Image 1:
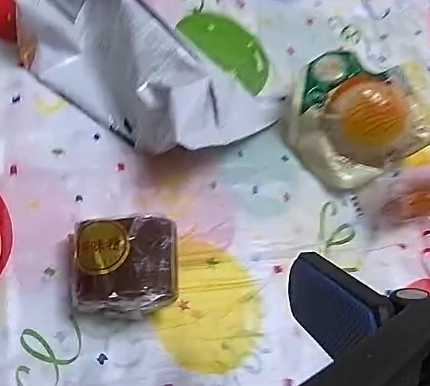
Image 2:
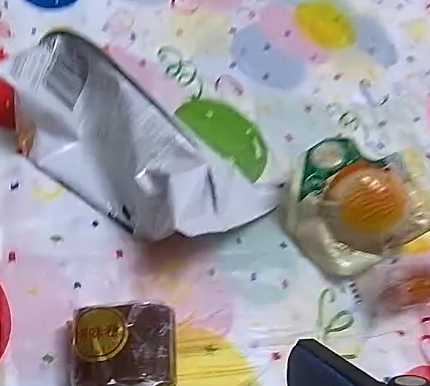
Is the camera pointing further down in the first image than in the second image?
yes
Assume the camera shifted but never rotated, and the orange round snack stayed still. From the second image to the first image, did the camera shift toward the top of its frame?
no
